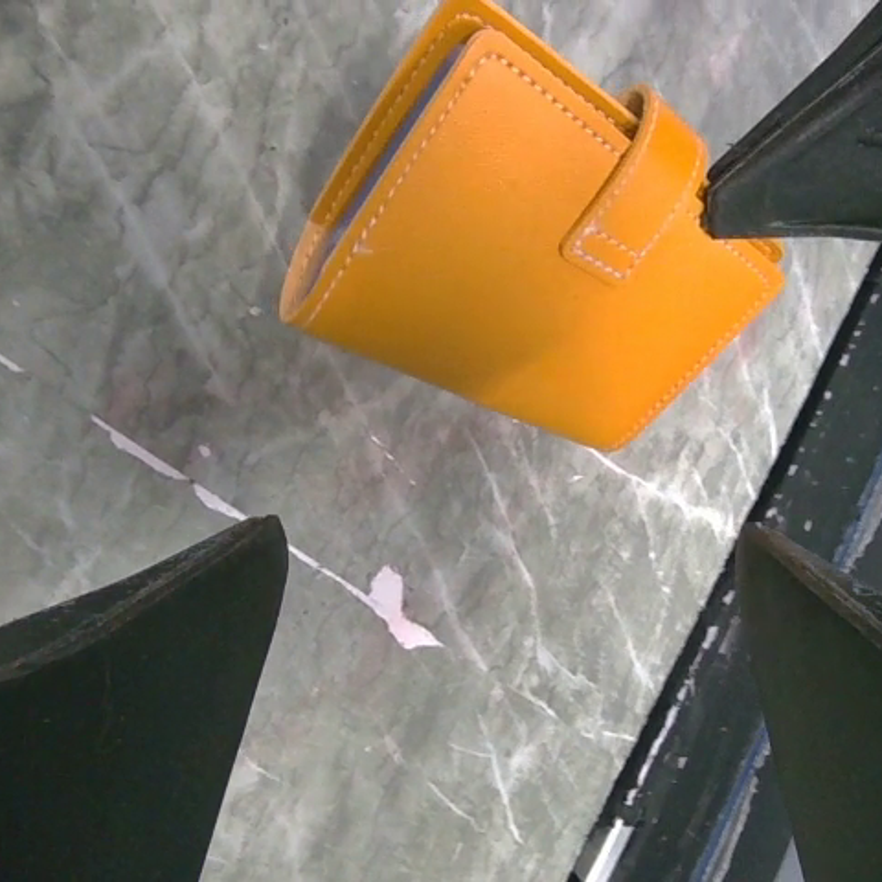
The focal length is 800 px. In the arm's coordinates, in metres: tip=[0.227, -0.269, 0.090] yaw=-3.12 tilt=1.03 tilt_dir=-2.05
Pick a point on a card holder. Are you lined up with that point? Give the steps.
Card holder: pixel (511, 267)
Going straight down, the gripper lands at: (328, 498)
Offset right in the image ~ 0.015 m
Offset up in the image ~ 0.055 m
Image right, in the arm's axes = (cos(yaw), sin(yaw)) = (cos(-3.12), sin(-3.12)) = (-1.000, -0.022)
Image up, in the arm's axes = (-sin(yaw), cos(yaw)) = (0.022, -1.000)
Move = offset right * image right + offset up * image up = 0.015 * (-1.000, -0.022) + 0.055 * (0.022, -1.000) = (-0.014, -0.055) m
Target = tip + move = (0.227, -0.269) + (-0.014, -0.055) = (0.213, -0.324) m
Length of the move = sqrt((-0.014)**2 + (-0.055)**2) = 0.057 m
Lined up (within 0.02 m)? 0.057 >= 0.02, so no
